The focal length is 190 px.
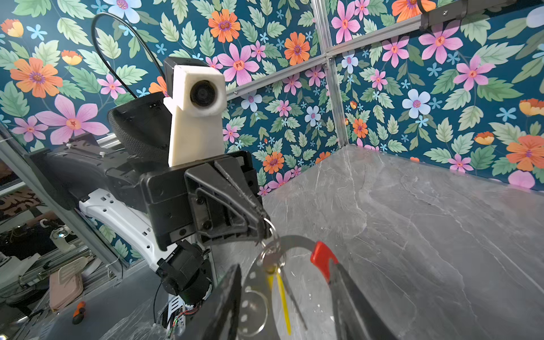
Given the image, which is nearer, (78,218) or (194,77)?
(194,77)

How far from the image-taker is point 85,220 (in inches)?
22.65

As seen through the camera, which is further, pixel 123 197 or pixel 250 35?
pixel 250 35

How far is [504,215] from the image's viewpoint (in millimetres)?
411

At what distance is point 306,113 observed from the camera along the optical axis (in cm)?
87.2

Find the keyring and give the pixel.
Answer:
(274, 229)

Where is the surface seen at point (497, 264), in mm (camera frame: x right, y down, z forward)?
(380, 171, 342)

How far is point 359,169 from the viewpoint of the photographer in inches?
28.49

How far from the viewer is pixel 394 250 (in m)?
0.424

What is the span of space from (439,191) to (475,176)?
0.117 m

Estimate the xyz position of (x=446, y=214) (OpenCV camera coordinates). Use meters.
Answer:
(0.384, 0.113, 0.455)

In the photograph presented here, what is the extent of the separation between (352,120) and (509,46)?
0.512m

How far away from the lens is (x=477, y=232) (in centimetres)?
39.8

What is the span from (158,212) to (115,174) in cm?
16.5

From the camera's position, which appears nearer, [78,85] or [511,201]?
[511,201]

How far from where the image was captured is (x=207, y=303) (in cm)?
6.5

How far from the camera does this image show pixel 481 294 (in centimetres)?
31.5

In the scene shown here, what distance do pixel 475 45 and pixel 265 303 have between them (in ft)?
2.156
